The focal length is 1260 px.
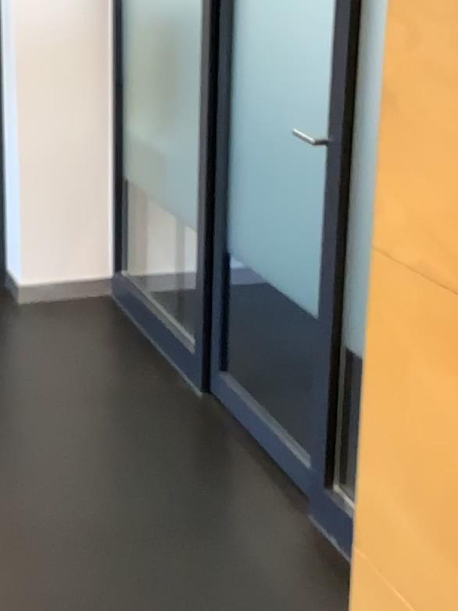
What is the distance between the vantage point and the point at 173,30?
4.91m

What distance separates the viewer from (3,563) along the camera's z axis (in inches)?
122

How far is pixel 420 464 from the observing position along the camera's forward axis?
71.3 inches

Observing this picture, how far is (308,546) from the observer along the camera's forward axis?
10.6 feet

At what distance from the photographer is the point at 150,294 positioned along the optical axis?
195 inches

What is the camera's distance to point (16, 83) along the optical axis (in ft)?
15.8

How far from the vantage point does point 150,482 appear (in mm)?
3572

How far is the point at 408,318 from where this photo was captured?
5.89ft

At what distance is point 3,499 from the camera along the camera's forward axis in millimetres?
3430
